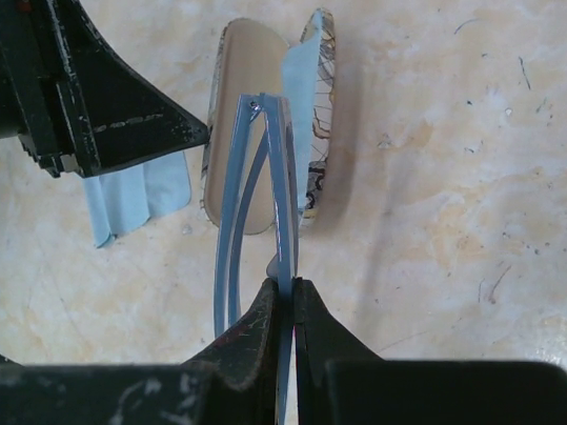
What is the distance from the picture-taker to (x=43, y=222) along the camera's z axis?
40.4cm

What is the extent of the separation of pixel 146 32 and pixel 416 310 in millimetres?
346

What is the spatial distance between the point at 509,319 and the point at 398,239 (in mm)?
85

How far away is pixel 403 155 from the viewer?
0.29 meters

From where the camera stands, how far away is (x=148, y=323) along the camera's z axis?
34.0 centimetres

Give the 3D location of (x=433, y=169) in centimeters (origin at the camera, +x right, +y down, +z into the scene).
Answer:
(10.3, -2.9, 27.9)

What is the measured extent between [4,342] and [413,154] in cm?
40.6

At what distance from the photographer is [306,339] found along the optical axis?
0.290 feet

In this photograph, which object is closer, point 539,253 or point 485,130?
point 539,253

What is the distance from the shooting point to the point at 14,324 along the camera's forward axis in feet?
1.29

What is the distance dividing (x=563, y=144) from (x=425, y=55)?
112 millimetres

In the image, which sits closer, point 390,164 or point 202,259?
point 390,164

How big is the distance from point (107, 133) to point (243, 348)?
18.0cm

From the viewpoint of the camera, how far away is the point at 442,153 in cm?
27.9

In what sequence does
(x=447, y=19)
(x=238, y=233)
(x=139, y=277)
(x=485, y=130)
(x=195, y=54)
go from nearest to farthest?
(x=238, y=233) → (x=485, y=130) → (x=447, y=19) → (x=139, y=277) → (x=195, y=54)

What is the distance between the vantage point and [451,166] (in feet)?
0.90

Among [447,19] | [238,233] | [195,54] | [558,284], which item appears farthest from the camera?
[195,54]

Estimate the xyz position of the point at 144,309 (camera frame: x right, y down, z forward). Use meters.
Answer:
(-0.115, 0.081, 0.344)

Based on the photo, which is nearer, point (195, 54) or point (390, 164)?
point (390, 164)

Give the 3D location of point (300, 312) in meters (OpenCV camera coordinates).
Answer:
(0.004, 0.026, 0.107)

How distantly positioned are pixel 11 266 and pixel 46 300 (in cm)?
6.0

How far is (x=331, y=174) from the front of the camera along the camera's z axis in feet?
1.00

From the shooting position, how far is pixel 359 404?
0.03 meters
